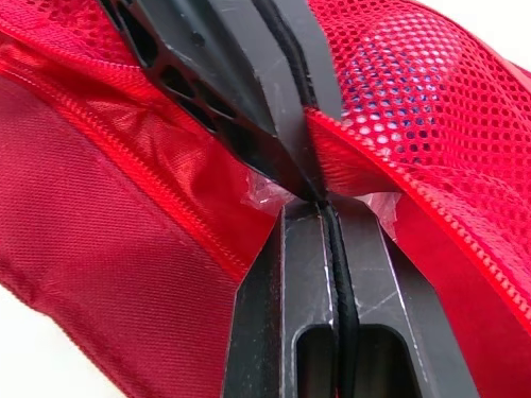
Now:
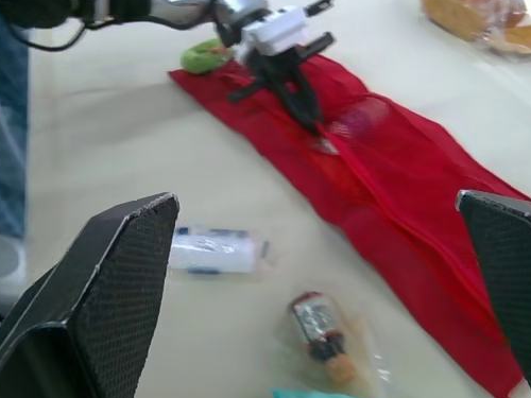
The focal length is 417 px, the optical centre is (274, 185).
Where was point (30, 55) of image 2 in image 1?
out of view
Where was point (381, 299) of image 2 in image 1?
out of view
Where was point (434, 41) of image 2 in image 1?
out of view
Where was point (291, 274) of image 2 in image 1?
out of view
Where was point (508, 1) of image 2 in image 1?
out of view
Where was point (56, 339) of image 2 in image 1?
on the gripper
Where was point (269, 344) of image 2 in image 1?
out of view
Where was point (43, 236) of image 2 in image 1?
out of view
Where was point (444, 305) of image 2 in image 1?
out of view
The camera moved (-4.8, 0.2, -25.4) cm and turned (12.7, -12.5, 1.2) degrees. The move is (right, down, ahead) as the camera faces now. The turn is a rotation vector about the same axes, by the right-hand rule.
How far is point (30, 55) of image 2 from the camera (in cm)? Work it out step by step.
Match in image 1: out of view, so can't triangulate
Depth ≈ 53.0 cm
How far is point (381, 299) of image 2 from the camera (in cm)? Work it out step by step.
Match in image 1: out of view, so can't triangulate
Depth ≈ 31.3 cm
